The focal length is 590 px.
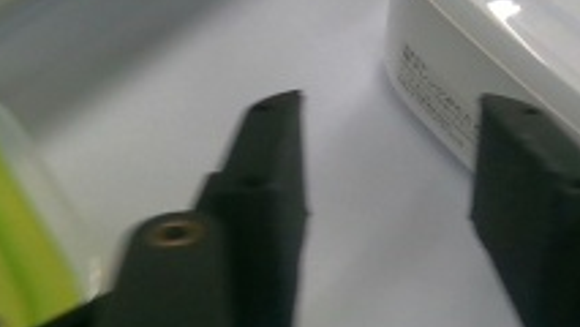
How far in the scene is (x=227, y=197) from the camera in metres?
0.083

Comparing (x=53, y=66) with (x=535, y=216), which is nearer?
(x=535, y=216)

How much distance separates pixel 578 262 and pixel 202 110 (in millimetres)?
121

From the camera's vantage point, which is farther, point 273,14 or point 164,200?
point 273,14

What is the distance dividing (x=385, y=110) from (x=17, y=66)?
10.9 centimetres

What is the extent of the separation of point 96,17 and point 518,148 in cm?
14.6

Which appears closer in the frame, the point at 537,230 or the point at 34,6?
the point at 537,230

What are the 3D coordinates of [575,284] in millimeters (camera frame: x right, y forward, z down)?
(40, 79, 17)

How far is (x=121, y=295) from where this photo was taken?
0.068 m

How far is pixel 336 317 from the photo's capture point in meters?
0.149

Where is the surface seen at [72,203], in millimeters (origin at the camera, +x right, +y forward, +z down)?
(-57, 164, 11)

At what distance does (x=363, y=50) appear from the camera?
18.3 cm

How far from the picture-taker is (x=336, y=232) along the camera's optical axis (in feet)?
0.520

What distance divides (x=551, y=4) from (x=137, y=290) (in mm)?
93

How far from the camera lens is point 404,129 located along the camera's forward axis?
17.1cm

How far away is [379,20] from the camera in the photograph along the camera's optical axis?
0.188 m

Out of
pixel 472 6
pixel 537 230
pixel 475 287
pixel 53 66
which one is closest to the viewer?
pixel 537 230

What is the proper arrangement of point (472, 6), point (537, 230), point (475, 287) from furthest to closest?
point (475, 287), point (472, 6), point (537, 230)

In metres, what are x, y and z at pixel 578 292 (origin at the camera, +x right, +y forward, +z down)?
(0.040, 0.079, 0.018)

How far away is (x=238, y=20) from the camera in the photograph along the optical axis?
189mm

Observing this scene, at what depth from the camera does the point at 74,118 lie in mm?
175

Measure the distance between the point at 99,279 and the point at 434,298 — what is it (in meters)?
0.084
